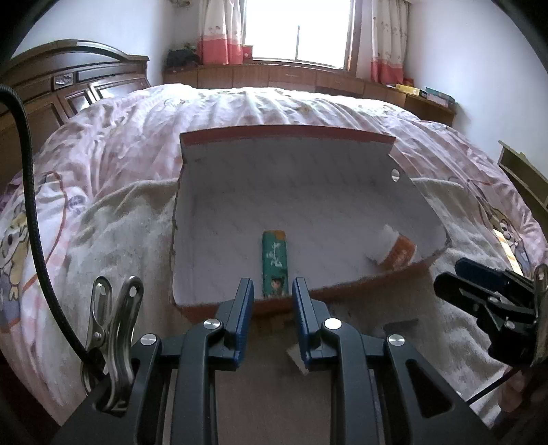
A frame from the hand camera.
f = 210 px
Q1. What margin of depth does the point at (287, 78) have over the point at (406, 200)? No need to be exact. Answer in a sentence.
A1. I'd say 1.59 meters.

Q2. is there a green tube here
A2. Yes.

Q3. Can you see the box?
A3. Yes.

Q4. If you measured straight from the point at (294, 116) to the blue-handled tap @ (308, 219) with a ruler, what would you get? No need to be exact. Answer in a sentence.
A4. I can't answer that: there isn't a blue-handled tap in the photo.

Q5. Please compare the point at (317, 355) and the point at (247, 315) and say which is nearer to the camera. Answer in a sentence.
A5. The point at (317, 355) is in front.

